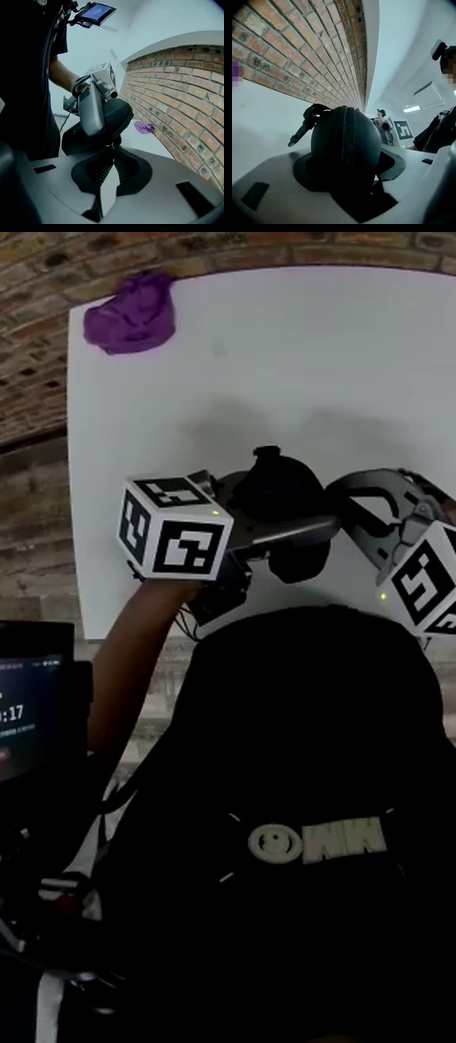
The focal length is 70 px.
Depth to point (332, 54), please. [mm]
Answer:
350
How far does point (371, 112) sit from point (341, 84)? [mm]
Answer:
3981
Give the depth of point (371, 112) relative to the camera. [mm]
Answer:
4186
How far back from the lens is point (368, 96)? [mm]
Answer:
1415
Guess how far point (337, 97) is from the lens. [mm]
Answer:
795
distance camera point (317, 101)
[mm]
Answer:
617
